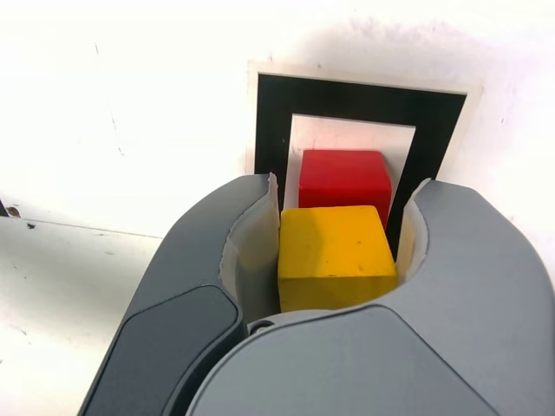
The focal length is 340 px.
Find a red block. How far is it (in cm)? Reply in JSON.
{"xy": [338, 178], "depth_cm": 15.3}
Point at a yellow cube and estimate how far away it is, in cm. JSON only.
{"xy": [336, 264], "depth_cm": 11.3}
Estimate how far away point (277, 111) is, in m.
0.169
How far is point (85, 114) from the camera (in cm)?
18.2
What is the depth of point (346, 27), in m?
0.145
